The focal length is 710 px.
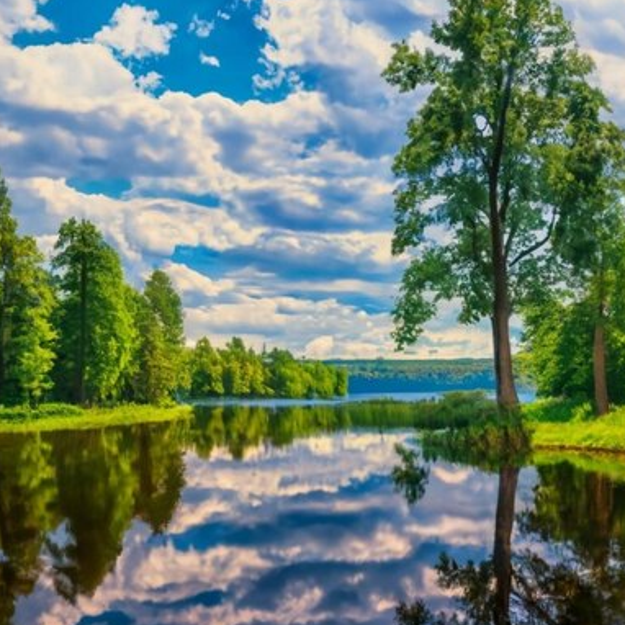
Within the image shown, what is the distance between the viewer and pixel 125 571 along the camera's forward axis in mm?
9803

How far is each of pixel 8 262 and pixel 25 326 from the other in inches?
239

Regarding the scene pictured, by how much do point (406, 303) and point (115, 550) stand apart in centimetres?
2255

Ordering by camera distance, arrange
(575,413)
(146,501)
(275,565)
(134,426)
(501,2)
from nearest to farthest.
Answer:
1. (275,565)
2. (146,501)
3. (501,2)
4. (575,413)
5. (134,426)

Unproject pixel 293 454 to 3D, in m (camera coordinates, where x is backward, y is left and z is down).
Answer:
(-29.18, 0.80, 5.92)

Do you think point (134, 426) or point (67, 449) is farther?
point (134, 426)

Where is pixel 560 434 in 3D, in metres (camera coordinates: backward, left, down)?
(-31.42, -10.75, 5.37)

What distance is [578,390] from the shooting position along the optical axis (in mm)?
44241

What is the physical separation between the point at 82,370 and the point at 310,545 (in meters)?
51.4

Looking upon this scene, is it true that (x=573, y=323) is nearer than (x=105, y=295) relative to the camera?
Yes

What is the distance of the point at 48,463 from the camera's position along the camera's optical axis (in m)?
23.6

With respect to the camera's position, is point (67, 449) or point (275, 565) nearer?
point (275, 565)

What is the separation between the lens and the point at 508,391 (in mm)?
29660

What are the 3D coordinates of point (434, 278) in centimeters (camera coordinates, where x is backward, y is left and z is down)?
(-3184, -534, -143)

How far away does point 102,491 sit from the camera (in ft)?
57.2

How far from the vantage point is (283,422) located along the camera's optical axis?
179 ft

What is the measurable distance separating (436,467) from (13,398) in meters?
47.8

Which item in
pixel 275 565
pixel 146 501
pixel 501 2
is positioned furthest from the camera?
pixel 501 2

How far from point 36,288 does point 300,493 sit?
151 ft

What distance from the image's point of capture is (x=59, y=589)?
8.86 metres

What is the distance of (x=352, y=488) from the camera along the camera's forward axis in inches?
739

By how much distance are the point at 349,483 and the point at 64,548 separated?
10.1 m

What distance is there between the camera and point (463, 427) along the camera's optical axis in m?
31.6
